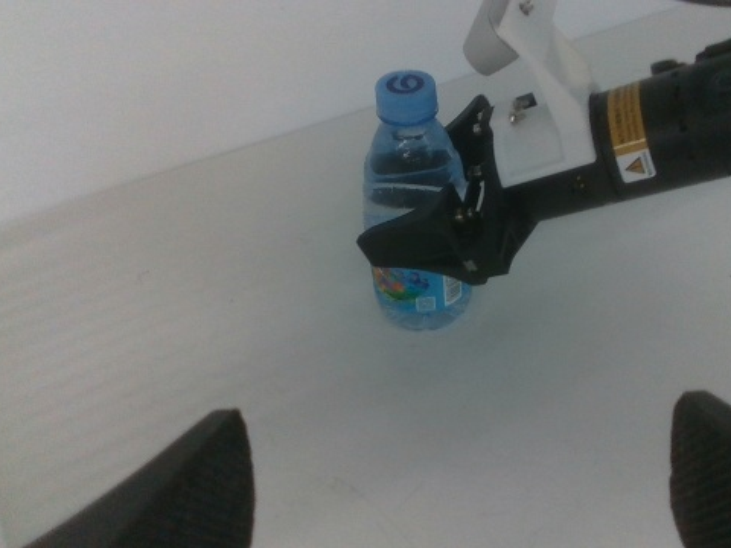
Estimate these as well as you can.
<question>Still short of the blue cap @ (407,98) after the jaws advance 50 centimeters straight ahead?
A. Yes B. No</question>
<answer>B</answer>
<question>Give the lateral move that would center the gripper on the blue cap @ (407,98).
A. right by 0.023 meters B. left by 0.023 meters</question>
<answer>B</answer>
